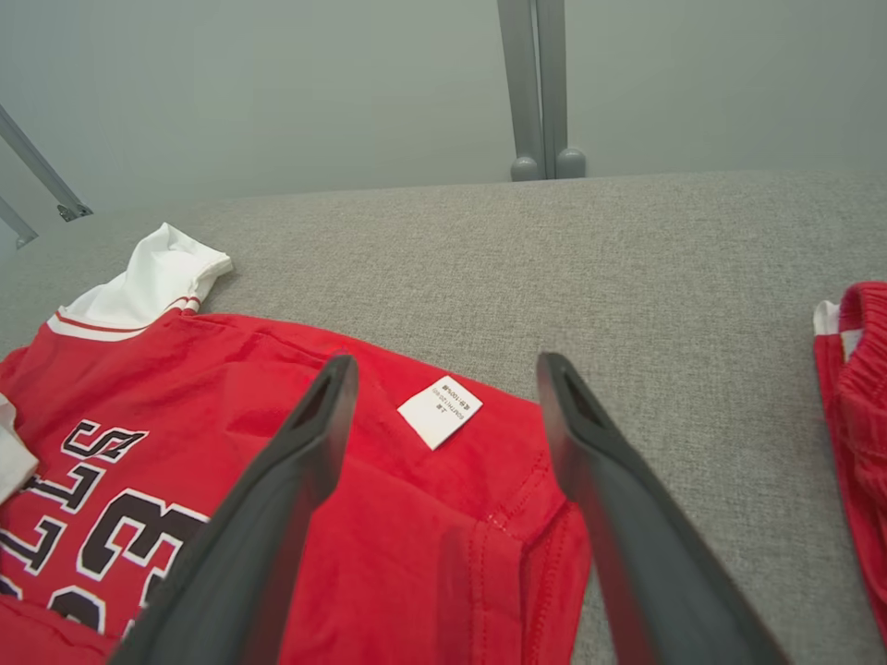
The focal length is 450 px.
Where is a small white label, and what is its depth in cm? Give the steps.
Pixel: (441, 411)
Edge pixels: (415, 430), (464, 388)
Size in the image = sqrt((464 - 415)^2 + (430 - 388)^2) = 65 px
Physical size: about 2.9 cm
Depth = focal length * physical size / size in the image = 450 * 2.9 / 65 = 20.1 cm
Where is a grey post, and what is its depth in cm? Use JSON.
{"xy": [554, 84], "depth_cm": 51.7}
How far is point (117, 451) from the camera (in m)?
0.229
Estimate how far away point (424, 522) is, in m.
0.167
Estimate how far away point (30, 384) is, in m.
0.291
